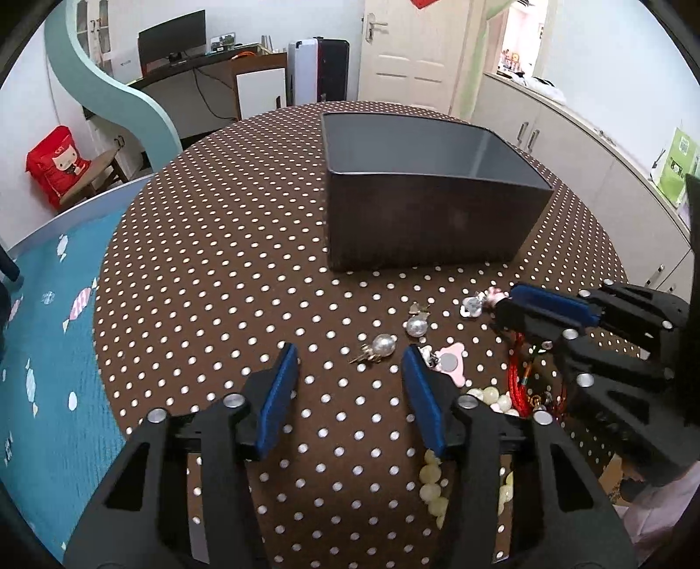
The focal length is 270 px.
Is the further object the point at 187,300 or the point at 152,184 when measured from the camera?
the point at 152,184

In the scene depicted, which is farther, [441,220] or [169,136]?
[169,136]

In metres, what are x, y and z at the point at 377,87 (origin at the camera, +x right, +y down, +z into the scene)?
(0.216, -1.513, 1.688)

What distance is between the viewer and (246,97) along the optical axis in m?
1.138

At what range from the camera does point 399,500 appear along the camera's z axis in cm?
9.0

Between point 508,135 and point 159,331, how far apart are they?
4.335 ft

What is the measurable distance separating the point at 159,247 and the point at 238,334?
0.361ft

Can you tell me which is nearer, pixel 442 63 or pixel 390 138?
pixel 390 138

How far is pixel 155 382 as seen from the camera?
0.112 meters

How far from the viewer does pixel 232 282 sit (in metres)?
0.156

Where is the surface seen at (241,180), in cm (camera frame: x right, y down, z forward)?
(-10.2, -9.6, 22.6)

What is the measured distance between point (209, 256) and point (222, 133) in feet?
0.806

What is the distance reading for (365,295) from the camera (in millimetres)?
157

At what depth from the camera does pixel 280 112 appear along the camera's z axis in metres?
0.355

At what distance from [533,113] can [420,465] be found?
121.6 centimetres

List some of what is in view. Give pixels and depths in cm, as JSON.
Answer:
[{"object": "dark grey open box", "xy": [420, 219], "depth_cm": 13.8}, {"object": "round brown polka-dot table", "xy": [219, 245], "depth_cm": 17.4}, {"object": "pink clip", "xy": [451, 363], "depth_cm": 12.5}]

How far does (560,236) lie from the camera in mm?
211

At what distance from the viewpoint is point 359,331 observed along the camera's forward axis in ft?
0.467
